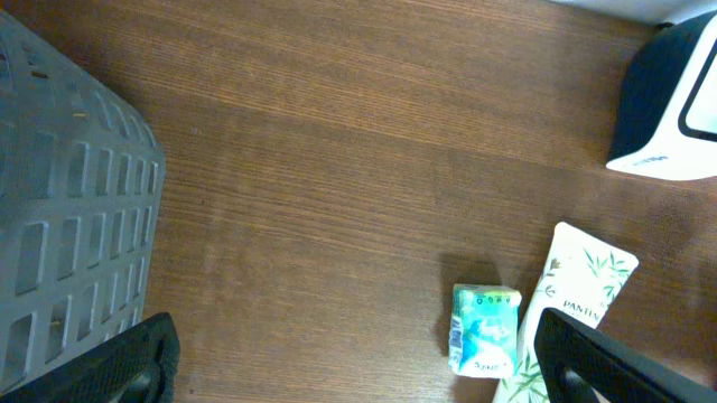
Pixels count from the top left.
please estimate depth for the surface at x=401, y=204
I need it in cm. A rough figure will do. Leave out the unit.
32
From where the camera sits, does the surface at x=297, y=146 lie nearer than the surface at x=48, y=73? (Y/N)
N.
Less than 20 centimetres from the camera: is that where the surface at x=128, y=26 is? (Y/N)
N.
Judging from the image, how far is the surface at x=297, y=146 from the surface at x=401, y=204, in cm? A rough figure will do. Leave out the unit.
10
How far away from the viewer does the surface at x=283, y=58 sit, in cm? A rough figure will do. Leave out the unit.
31
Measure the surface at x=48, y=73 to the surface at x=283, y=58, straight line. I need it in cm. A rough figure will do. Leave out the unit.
19
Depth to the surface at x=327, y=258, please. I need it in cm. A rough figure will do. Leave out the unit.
32
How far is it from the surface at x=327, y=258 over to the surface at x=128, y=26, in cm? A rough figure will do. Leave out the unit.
26
